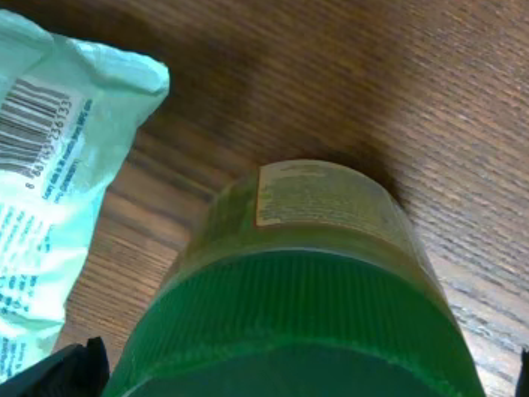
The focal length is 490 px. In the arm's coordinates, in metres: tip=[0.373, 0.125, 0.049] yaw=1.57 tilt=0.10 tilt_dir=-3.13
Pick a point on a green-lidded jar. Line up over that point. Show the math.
Green-lidded jar: at (295, 369)
Where the gripper would land: (301, 249)
Gap right in the image ≈ 0.000 m
Gap up in the image ≈ 0.020 m (as if seen from straight overhead; perspective puts the point's pixel below the landing spot)
Image right, in the arm's axes = (cos(yaw), sin(yaw)) = (cos(1.57), sin(1.57)) = (0.001, 1.000)
Image up, in the arm's axes = (-sin(yaw), cos(yaw)) = (-1.000, 0.001)
Move = gap right × image right + gap up × image up = 0.000 × (0.001, 1.000) + 0.020 × (-1.000, 0.001) = (-0.020, 0.000) m
Goal = tip + move = (0.373, 0.125) + (-0.020, 0.000) = (0.353, 0.125) m
Length of the move = √((-0.020)² + 0.000²) = 0.02000 m
Lined up already (within 0.02 m)? 0.02000 ≥ 0.02, so no
